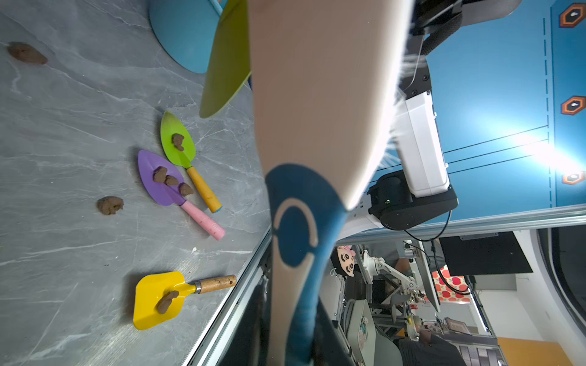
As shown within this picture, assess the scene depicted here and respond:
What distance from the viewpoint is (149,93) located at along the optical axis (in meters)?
0.399

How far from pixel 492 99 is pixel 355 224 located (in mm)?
523

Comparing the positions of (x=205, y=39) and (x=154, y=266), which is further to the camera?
(x=205, y=39)

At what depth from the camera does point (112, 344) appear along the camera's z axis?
280 mm

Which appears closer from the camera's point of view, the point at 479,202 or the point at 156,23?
the point at 156,23

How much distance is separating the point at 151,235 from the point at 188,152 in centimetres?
17.1

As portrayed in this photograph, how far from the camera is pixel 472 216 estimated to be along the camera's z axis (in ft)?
2.308

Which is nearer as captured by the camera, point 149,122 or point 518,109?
point 149,122

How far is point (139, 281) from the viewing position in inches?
11.91

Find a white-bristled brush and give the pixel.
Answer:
[317, 111]

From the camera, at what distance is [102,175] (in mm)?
309

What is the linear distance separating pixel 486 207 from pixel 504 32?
1.560ft

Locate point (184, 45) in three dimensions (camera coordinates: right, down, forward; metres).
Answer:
(-0.212, -0.263, 0.427)

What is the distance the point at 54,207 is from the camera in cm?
26.0

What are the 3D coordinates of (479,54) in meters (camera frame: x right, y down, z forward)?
(0.496, -0.303, 0.526)

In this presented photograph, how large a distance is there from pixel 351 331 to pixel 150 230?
134.0 centimetres

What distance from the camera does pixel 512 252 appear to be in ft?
2.359

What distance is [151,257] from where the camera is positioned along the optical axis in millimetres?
342
